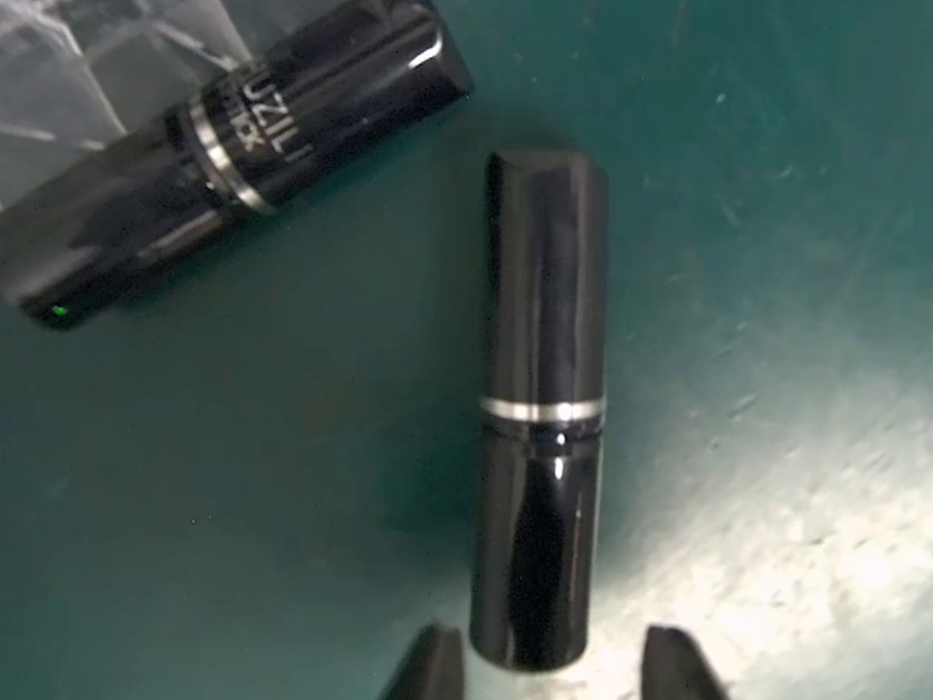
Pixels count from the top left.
From one end to the other, the black lipstick at <549, 186> is roughly 75 mm.
The true width of the black lipstick at <549, 186> is 19 mm.
The black lipstick at <549, 186> appears at a camera distance of 104 mm.
